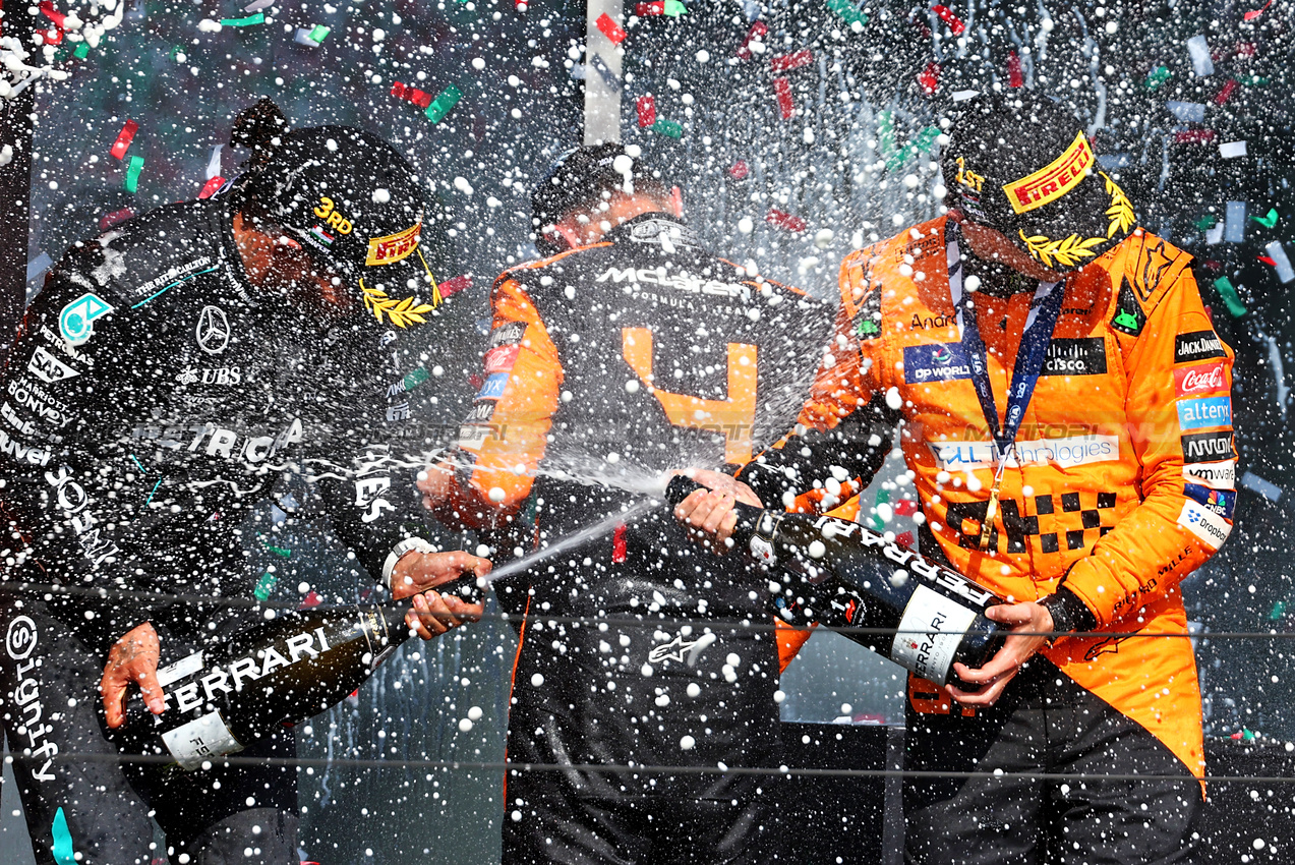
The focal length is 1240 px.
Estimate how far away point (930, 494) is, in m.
1.450
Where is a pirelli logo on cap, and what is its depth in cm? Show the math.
Position in the image: (1052, 177)
Edge pixels: (1011, 206), (1092, 149)
Span in pixels = √((1092 - 1011)² + (206 - 149)²) = 99 px
Actual span ≈ 10.9 cm
Distance = focal length · actual span / span in pixels = 1240 · 10.9 / 99 = 136.5 cm
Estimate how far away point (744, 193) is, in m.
1.695
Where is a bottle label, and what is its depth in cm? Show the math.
Position in the image: (930, 633)
Edge pixels: (919, 675), (942, 594)
Span in pixels = √((942 - 919)² + (675 - 594)²) = 84 px
Actual span ≈ 9.1 cm
Distance = focal length · actual span / span in pixels = 1240 · 9.1 / 84 = 134.3 cm
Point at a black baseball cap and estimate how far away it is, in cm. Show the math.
Position in the image: (351, 214)
Edge pixels: (284, 133), (431, 307)
Span in pixels = √((431 - 284)² + (307 - 133)²) = 228 px
Actual span ≈ 29.4 cm
Distance = focal length · actual span / span in pixels = 1240 · 29.4 / 228 = 159.9 cm
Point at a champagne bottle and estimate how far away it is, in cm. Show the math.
Position in the image: (267, 678)
Edge pixels: (117, 745), (474, 584)
Span in pixels = √((474 - 117)² + (745 - 584)²) = 392 px
Actual span ≈ 45.9 cm
Distance = focal length · actual span / span in pixels = 1240 · 45.9 / 392 = 145.2 cm
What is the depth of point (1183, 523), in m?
1.370
